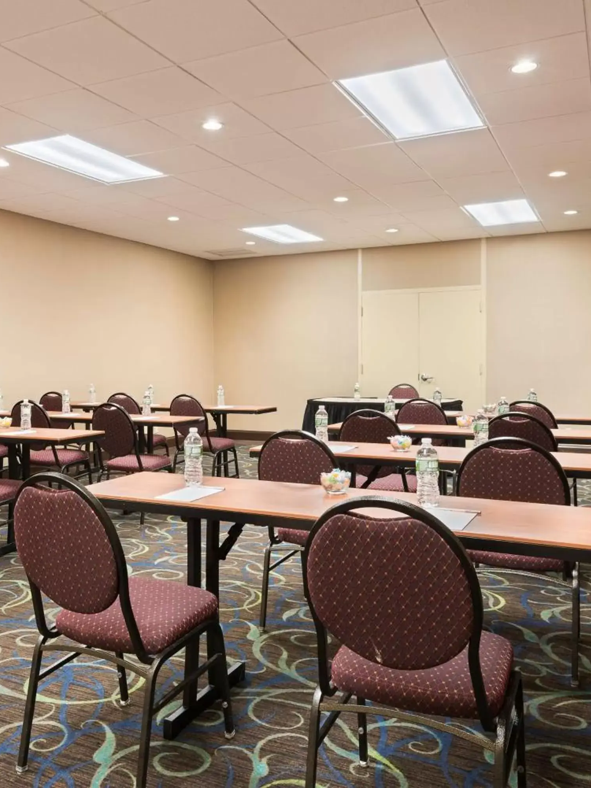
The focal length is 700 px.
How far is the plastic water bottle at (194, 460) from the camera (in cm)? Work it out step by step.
Edge pixels: (193, 426), (192, 486)
Physical size ≈ 25.4 cm
Size in pixels = sqrt((193 - 192)^2 + (486 - 426)^2) = 60 px
Depth = focal length * physical size / size in pixels = 700 * 25.4 / 60 = 296.3 cm
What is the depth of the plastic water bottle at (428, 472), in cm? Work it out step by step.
Edge pixels: (425, 437), (429, 508)
Physical size ≈ 26.2 cm
Size in pixels = sqrt((429 - 425)^2 + (508 - 437)^2) = 71 px
Depth = focal length * physical size / size in pixels = 700 * 26.2 / 71 = 258.3 cm
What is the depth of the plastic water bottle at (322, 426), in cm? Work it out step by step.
Edge pixels: (322, 404), (322, 441)
Physical size ≈ 24.2 cm
Size in pixels = 441 - 404 = 37 px
Depth = focal length * physical size / size in pixels = 700 * 24.2 / 37 = 457.8 cm
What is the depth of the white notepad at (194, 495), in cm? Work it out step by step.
Edge pixels: (163, 500), (222, 487)
Physical size ≈ 22.6 cm
Size in pixels = sqrt((222 - 163)^2 + (500 - 487)^2) = 60 px
Depth = focal length * physical size / size in pixels = 700 * 22.6 / 60 = 263.7 cm
